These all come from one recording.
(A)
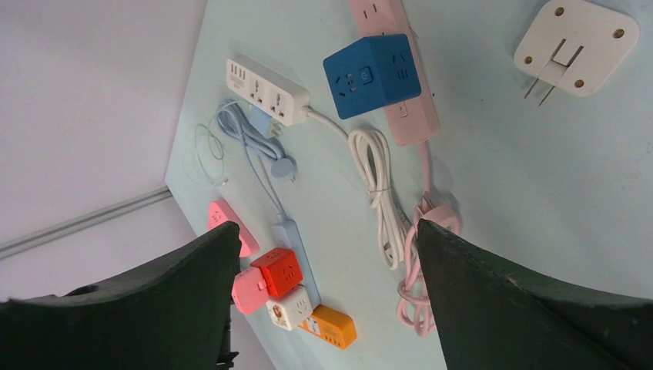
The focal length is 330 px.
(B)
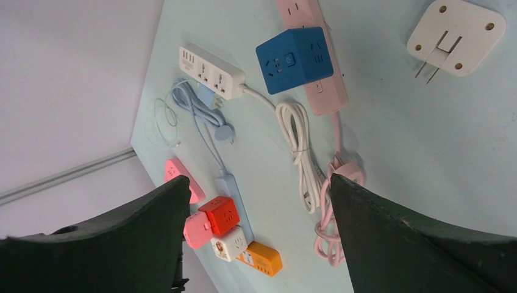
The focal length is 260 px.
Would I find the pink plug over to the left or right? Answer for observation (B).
Left

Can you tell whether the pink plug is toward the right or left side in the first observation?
Left

